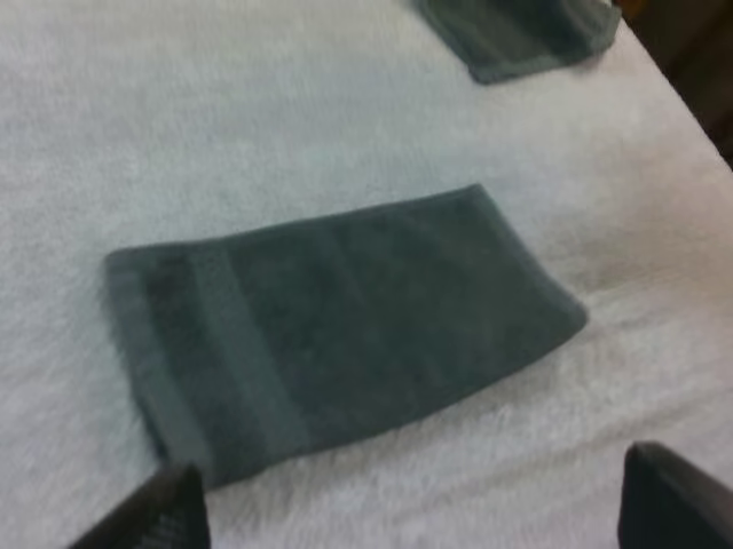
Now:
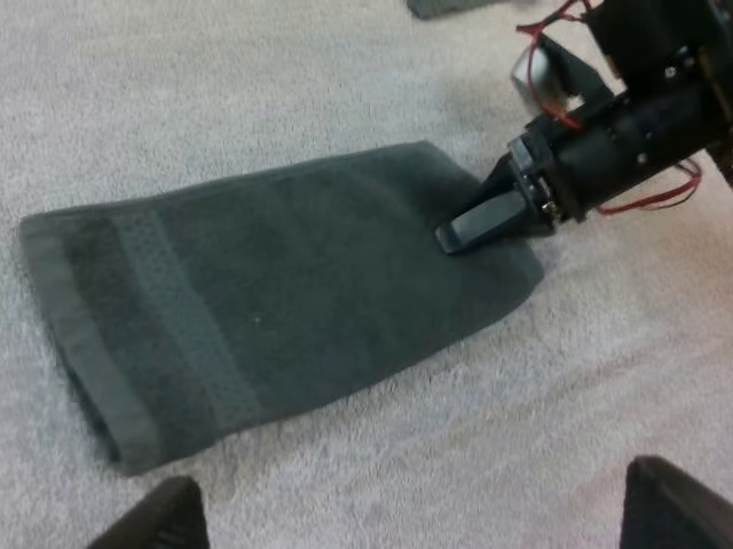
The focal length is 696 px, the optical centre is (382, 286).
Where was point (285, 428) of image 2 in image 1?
[338, 458]
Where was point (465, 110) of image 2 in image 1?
[519, 166]
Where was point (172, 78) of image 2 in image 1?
[252, 132]
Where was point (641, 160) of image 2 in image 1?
moved
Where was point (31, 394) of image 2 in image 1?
[111, 412]
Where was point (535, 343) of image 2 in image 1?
[582, 390]
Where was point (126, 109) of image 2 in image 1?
[211, 159]
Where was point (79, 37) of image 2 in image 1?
[174, 95]
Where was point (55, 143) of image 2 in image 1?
[148, 187]
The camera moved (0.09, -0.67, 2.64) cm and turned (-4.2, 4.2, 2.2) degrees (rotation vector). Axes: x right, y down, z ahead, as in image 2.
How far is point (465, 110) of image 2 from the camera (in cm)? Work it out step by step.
Same point in image 1: (519, 166)
Lens distortion: small
Without the rotation = (519, 166) rotated by (4.2, -4.2, -2.2) degrees = (463, 110)
Shift in x = 463 - 465 = -2 px, too small to triangulate
Estimated depth: about 48.6 cm
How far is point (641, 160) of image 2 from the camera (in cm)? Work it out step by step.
Same point in image 1: it moved, so can't triangulate
Estimated depth: about 39.4 cm
